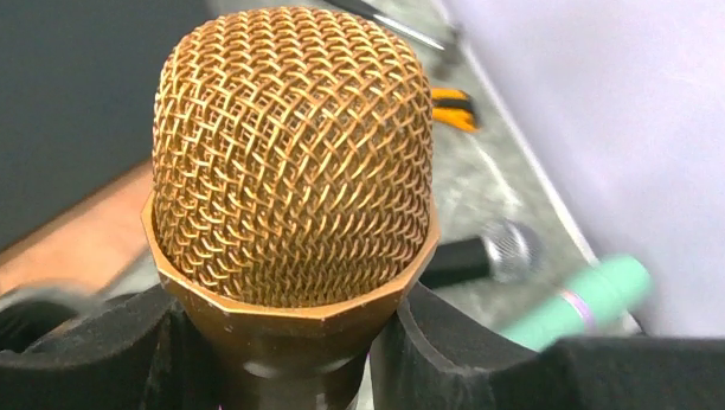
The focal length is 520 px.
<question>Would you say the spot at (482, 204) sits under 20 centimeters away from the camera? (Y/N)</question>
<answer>N</answer>
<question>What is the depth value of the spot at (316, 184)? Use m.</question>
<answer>About 0.069 meters</answer>
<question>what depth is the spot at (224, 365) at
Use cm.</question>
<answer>About 9.5 centimeters</answer>
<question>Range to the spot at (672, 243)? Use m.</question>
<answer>About 0.420 meters</answer>
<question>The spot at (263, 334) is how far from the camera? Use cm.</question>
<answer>About 8.0 centimeters</answer>
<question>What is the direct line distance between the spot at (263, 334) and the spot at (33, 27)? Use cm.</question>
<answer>About 31.6 centimeters</answer>
